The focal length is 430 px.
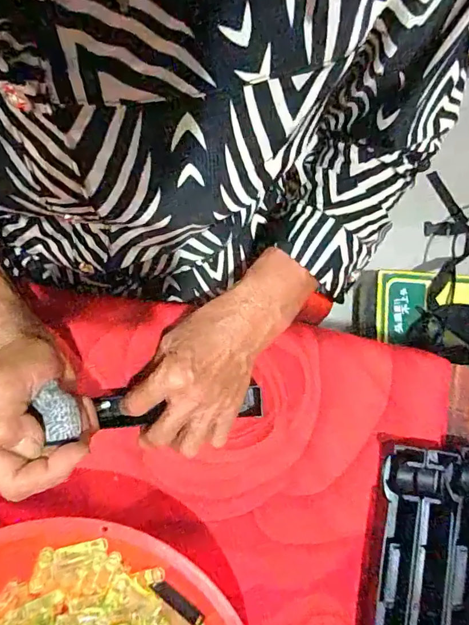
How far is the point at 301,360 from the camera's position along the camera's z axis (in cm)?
35.7

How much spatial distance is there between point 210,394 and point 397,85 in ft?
0.747

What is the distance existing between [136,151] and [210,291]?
0.207 meters

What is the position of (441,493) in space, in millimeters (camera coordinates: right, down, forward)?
(155, 136, 318)

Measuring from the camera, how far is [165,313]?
0.370 metres

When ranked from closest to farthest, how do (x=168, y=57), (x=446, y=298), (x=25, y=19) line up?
(x=25, y=19) < (x=168, y=57) < (x=446, y=298)

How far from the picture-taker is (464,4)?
21.8 centimetres

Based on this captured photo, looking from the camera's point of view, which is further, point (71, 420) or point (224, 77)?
point (71, 420)

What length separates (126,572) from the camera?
0.311 meters

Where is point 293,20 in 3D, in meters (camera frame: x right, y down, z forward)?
(0.024, -0.119, 0.183)

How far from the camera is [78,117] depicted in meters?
0.196

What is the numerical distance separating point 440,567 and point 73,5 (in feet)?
1.294

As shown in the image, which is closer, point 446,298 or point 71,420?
point 71,420

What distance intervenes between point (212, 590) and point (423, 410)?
0.697 feet

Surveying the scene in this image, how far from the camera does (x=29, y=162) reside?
0.727ft

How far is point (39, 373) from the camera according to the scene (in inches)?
10.12

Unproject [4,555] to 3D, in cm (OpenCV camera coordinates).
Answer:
(-15.7, 16.6, 29.1)

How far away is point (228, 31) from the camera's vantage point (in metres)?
0.181

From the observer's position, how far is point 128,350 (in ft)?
1.188

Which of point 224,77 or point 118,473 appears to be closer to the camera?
point 224,77

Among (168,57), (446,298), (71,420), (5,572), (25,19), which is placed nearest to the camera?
(25,19)

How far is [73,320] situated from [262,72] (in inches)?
9.78

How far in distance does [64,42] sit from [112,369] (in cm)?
24.2
